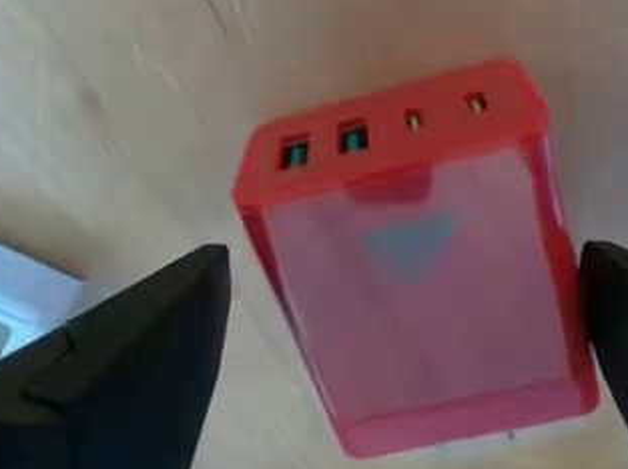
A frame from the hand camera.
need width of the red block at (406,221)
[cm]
4 centimeters, roughly.
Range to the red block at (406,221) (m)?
About 0.09 meters from the camera.
